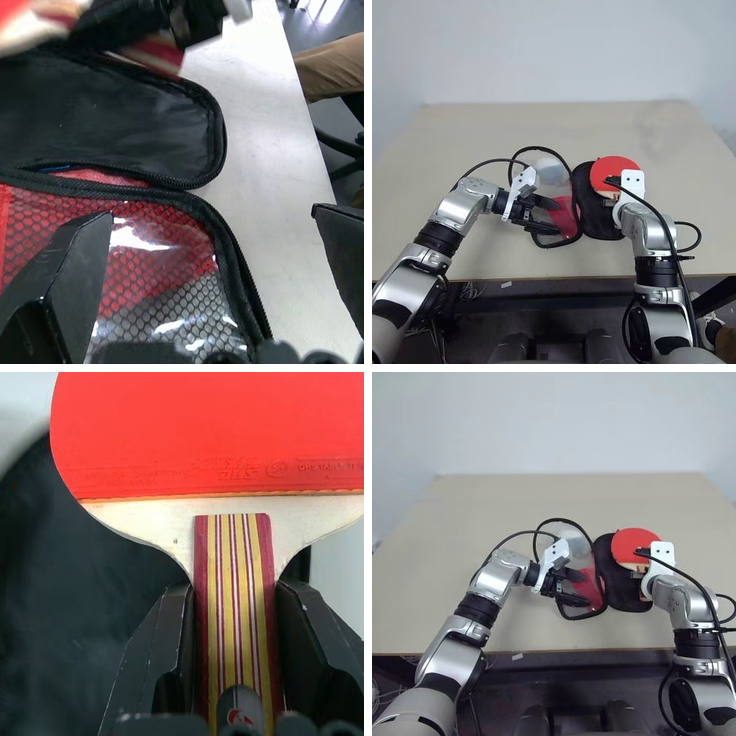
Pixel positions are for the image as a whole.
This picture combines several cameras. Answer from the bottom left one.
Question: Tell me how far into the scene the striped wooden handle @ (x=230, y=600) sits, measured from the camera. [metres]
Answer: 0.086 metres

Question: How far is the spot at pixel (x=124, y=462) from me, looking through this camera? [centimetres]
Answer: 11.0 centimetres

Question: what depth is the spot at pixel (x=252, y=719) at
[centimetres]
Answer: 7.1 centimetres

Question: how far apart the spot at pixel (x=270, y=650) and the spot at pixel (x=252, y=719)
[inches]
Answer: 0.7 inches

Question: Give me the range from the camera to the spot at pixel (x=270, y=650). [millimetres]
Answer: 80 millimetres

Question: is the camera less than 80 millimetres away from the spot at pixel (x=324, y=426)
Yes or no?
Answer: no

